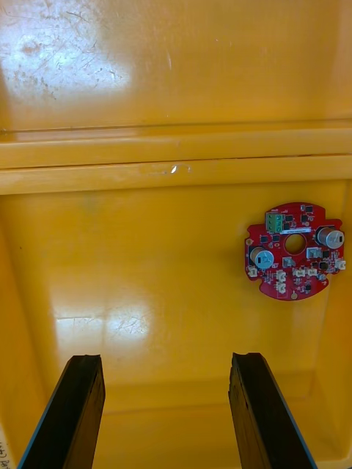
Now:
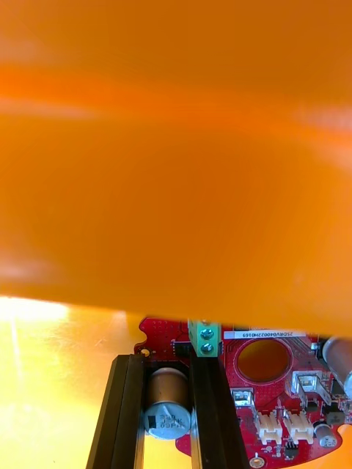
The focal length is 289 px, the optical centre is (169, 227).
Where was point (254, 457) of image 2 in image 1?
[292, 293]
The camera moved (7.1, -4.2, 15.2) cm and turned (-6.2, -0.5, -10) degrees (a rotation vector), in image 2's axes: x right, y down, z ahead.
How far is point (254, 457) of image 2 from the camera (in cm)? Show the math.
Match in image 1: (292, 293)
Lens distortion: too large to triangulate
Depth by eye ≈ 11.7 cm
